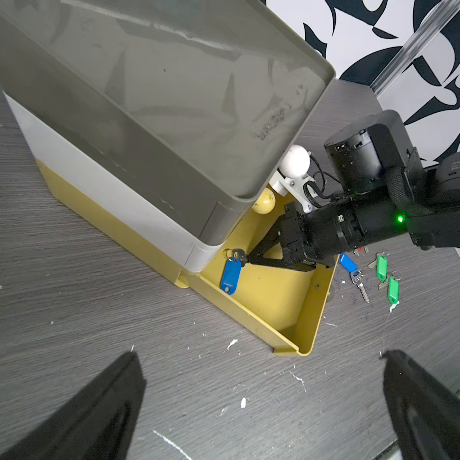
<question>In the left-right direction, how far is the blue tag located at column 230, row 275 from the fingers?</question>
<answer>Left by 0.038 m.</answer>
<question>Along the gripper's pointing direction, how far is the fingertip plane from the blue tag located at column 230, row 275?</question>
<answer>0.218 m.</answer>
